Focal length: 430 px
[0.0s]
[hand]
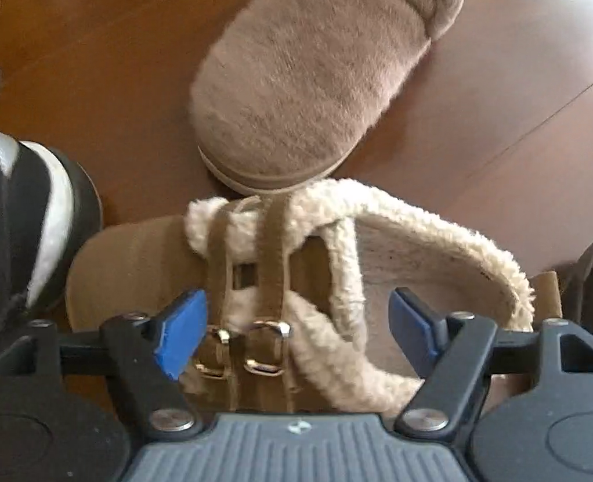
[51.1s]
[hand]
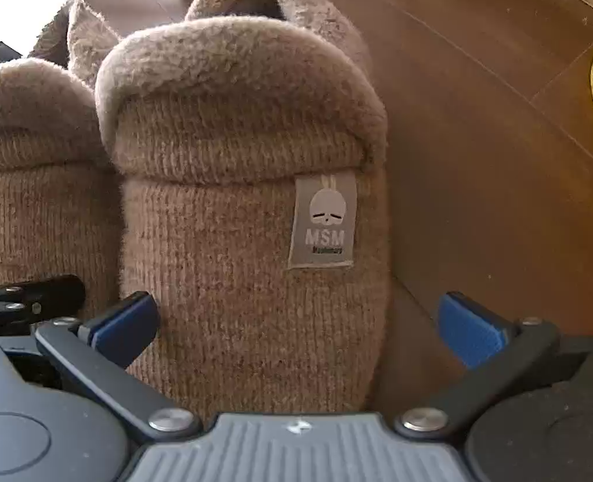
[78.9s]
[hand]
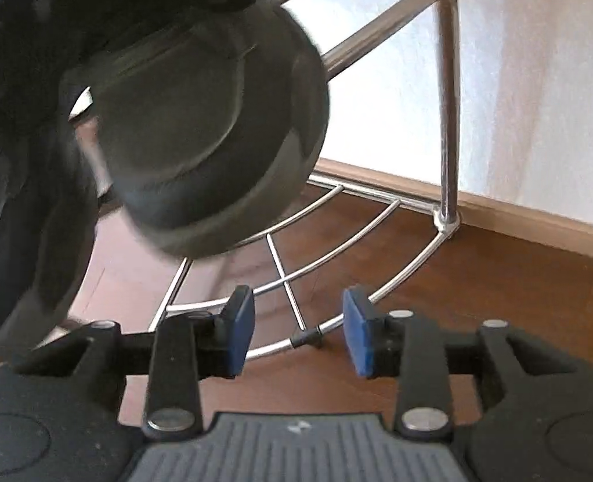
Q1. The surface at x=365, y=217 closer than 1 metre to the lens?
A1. yes

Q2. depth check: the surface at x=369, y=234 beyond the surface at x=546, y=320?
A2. yes

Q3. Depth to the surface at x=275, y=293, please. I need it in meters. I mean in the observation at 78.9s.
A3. I'd estimate 0.690 metres.

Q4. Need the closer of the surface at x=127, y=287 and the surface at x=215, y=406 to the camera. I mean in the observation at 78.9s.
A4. The surface at x=215, y=406 is closer to the camera.

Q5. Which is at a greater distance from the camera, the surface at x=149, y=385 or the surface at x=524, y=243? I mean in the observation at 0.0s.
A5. That would be the surface at x=524, y=243.

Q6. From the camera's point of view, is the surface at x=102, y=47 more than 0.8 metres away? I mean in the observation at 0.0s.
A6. no

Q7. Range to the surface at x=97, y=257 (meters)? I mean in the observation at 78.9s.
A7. Roughly 0.831 metres from the viewpoint.

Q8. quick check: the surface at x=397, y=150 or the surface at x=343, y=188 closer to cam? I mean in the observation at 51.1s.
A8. It looks like the surface at x=343, y=188 is nearer.

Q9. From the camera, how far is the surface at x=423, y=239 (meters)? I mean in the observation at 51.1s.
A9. Its depth is about 0.239 metres.

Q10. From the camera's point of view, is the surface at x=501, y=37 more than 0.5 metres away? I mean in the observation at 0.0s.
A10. no

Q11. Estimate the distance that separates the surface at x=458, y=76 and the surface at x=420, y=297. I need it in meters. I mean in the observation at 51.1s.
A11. Around 0.158 metres.

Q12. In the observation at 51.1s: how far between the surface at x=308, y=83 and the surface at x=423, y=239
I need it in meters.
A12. Approximately 0.126 metres.

